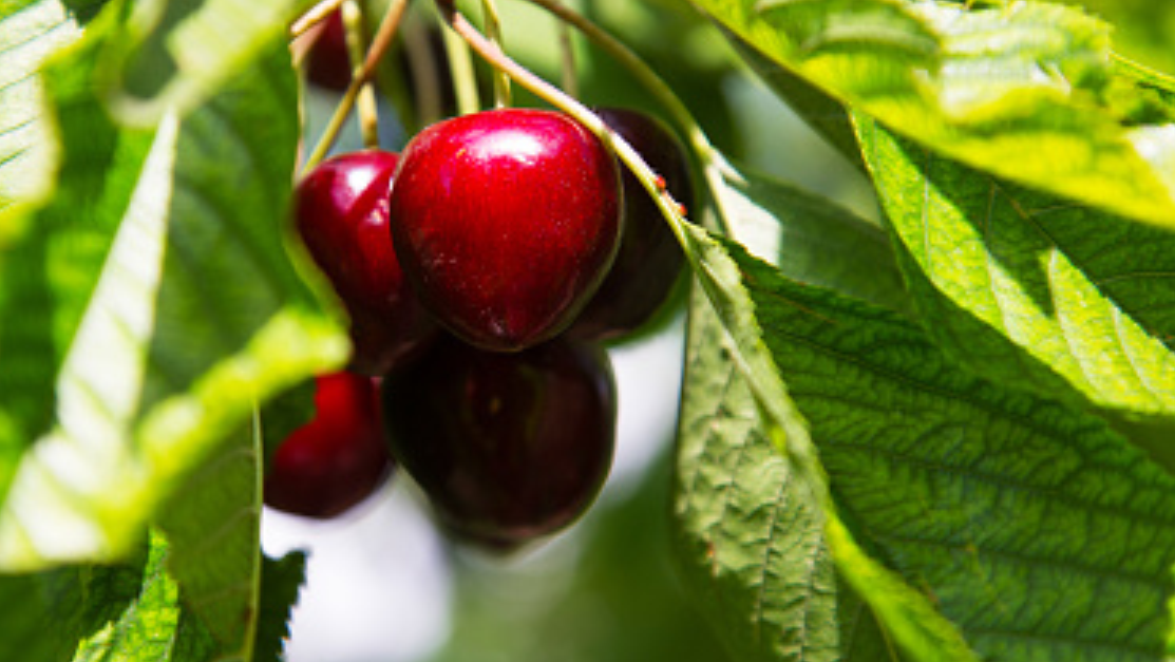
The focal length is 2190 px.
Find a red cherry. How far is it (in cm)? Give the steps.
Pixel: (505, 223)
Edges: (489, 346), (520, 112)
Apparent size = sqrt((520 - 489)^2 + (346 - 112)^2) = 236 px
Real size ≈ 2.2 cm
Distance = focal length * real size / apparent size = 2190 * 2.2 / 236 = 20.4 cm
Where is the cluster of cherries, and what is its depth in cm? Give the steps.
Pixel: (479, 318)
Edges: (337, 514), (568, 118)
Apparent size = sqrt((568 - 337)^2 + (514 - 118)^2) = 458 px
Real size ≈ 4.8 cm
Distance = focal length * real size / apparent size = 2190 * 4.8 / 458 = 23.0 cm
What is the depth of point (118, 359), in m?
0.17
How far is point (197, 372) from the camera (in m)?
0.17
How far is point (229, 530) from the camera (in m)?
0.19
